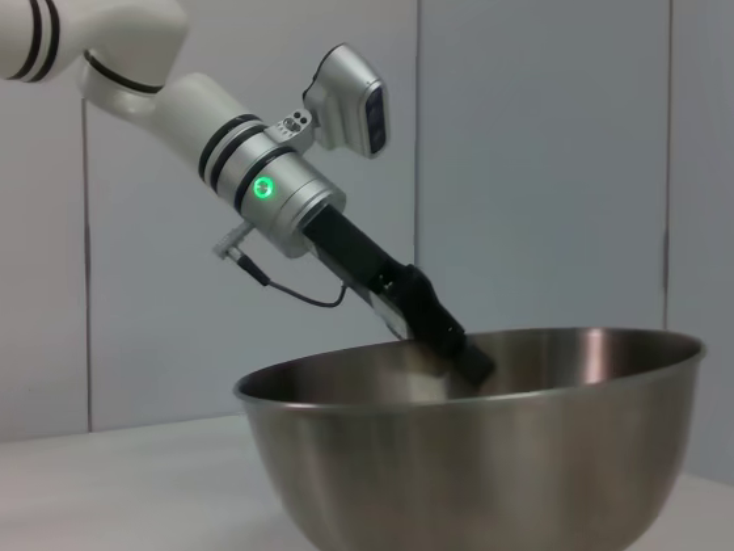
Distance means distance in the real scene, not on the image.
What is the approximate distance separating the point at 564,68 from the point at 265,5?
332mm

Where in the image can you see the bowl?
(467, 484)

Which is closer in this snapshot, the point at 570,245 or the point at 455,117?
the point at 570,245

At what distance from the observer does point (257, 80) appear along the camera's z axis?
875mm

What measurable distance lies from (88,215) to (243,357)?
225mm

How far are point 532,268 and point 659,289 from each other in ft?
0.52

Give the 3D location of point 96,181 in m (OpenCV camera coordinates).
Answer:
(-0.265, -0.092, 0.786)

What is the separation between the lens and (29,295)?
76.1cm

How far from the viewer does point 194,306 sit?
0.85 m

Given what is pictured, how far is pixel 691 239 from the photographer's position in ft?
2.14

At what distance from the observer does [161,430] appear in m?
0.80

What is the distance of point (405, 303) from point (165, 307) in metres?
0.44

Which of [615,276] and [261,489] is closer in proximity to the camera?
[261,489]

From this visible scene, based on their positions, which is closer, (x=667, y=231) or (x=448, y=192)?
(x=667, y=231)

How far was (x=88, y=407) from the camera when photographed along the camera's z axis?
79.4 cm

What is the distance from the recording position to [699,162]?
2.108 feet

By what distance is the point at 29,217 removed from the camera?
0.76 metres

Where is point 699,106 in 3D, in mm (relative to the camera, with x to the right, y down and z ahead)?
(265, -134, 641)
